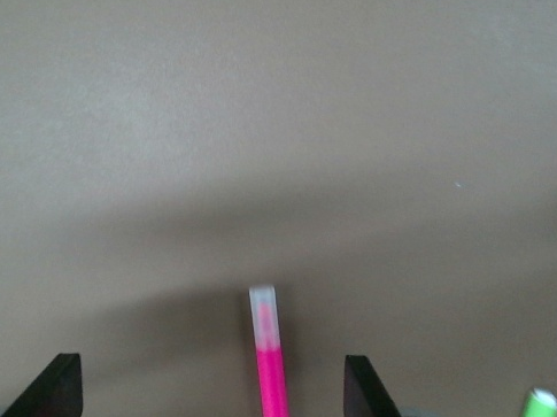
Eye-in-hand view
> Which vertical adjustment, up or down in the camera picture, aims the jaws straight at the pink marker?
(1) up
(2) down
2
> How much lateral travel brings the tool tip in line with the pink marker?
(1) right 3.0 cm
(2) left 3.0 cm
1
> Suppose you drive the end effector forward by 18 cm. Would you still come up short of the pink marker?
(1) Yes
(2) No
2
